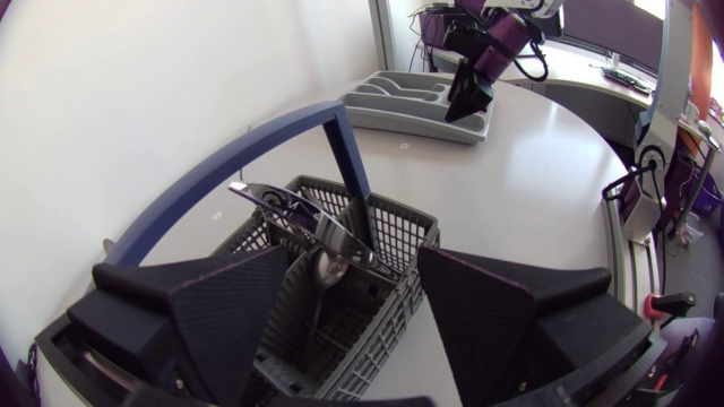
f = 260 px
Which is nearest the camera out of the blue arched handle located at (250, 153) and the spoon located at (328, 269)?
the blue arched handle

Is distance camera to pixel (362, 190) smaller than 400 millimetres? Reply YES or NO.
YES

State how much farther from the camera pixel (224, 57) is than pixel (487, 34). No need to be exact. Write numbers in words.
three hundred thirty millimetres

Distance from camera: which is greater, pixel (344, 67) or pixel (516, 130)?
pixel (344, 67)

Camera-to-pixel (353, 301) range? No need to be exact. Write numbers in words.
two hundred twelve millimetres

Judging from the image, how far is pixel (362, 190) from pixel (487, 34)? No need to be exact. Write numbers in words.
two hundred eighty-four millimetres

